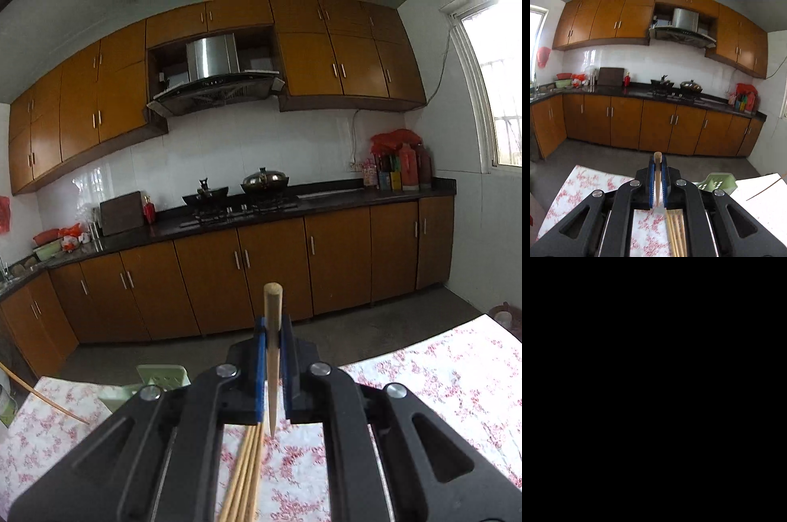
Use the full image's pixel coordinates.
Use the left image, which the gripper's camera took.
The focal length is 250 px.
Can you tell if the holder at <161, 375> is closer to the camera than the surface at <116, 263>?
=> yes
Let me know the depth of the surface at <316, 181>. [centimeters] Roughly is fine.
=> Around 184 cm.
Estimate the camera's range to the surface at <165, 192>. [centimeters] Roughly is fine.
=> Roughly 180 cm from the viewpoint.
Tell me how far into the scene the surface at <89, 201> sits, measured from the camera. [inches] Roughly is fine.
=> Roughly 70 in from the viewpoint.
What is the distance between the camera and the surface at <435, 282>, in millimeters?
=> Depth: 1565 mm.
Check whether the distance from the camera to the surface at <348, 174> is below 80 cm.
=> no
